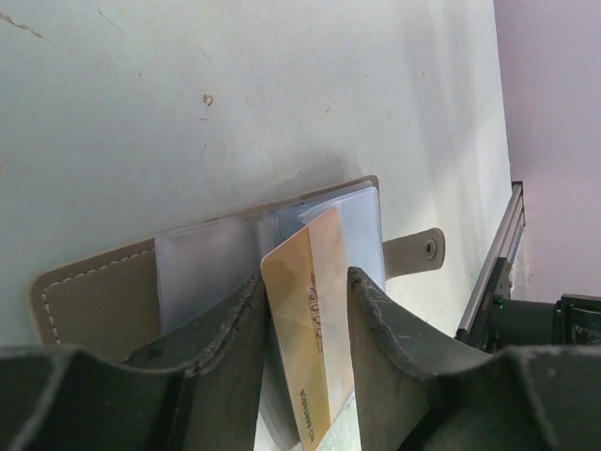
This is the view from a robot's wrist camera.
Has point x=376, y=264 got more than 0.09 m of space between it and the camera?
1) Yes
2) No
1)
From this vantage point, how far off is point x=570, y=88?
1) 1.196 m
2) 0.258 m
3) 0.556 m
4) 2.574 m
3)
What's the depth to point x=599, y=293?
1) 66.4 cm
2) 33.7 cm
1)
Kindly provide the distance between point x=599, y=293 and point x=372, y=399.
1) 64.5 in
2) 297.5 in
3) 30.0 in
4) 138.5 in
3)
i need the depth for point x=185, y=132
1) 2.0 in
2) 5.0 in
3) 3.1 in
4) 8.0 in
2)
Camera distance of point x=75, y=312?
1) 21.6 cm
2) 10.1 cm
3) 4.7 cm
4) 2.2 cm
2)
